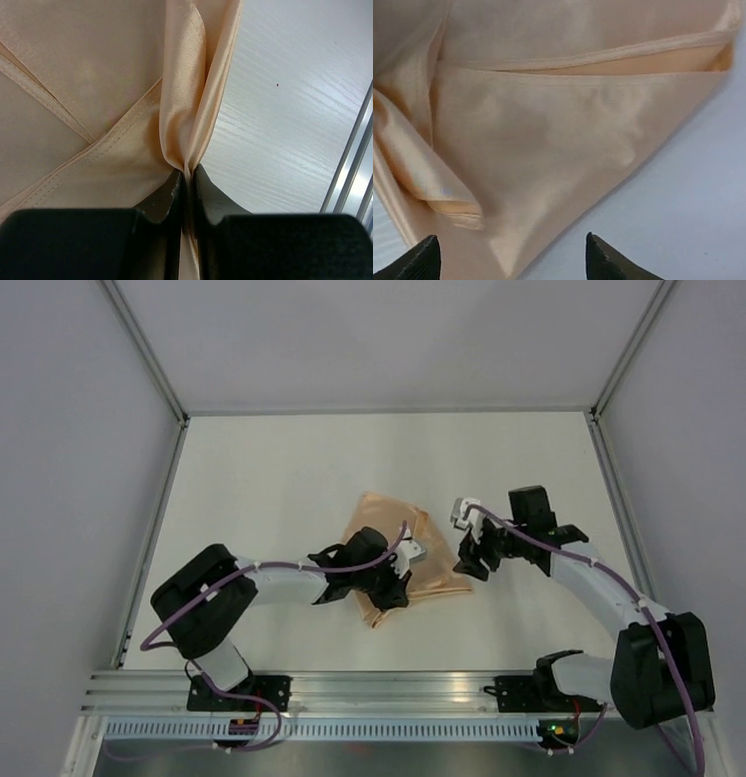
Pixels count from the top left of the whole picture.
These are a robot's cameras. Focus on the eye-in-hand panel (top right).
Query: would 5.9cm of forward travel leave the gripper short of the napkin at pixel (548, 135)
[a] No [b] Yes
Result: [b] Yes
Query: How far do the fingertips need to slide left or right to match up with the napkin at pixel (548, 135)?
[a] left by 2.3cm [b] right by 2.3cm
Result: [b] right by 2.3cm
